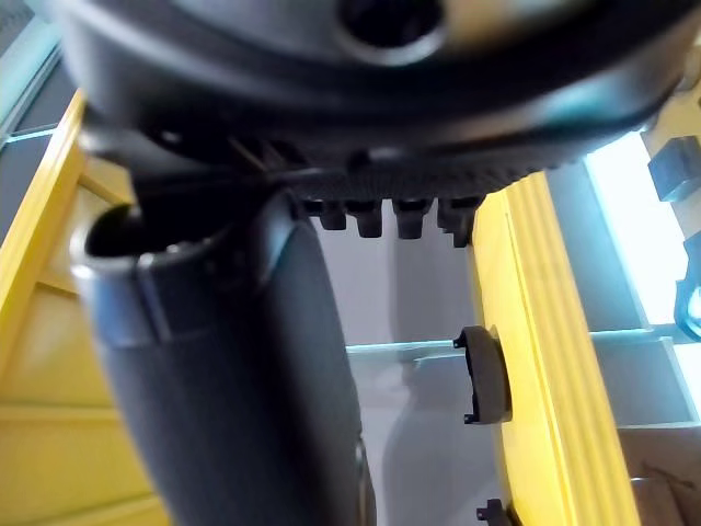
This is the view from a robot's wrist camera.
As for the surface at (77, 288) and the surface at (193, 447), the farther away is the surface at (77, 288).
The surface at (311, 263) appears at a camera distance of 3 inches.
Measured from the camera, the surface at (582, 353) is 10 inches away.
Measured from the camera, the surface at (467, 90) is 2 inches away.
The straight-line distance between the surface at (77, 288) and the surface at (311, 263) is 14 inches.
